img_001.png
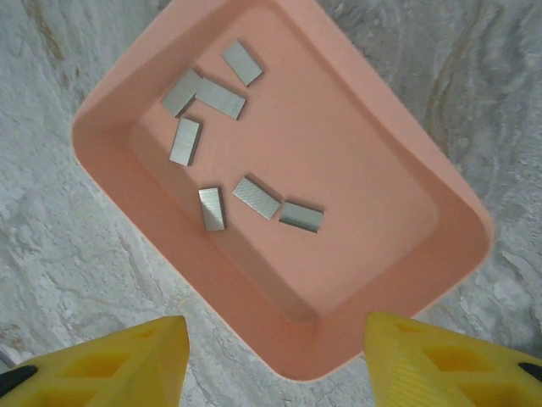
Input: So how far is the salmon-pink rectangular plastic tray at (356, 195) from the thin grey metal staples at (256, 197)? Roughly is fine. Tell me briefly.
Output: Roughly 2in in a straight line.
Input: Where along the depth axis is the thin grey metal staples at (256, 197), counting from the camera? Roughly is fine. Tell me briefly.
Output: Its depth is about 8in.
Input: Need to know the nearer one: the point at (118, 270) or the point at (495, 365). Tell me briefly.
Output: The point at (495, 365) is closer to the camera.
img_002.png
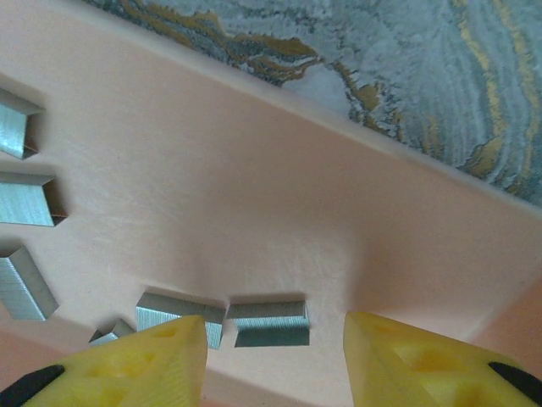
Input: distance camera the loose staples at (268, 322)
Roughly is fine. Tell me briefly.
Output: 4in or so.
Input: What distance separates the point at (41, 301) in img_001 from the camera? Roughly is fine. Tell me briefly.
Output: About 9in.
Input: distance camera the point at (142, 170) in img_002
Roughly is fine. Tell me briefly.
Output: About 3in.
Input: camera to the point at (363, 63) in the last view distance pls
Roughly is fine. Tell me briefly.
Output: 3in, roughly.
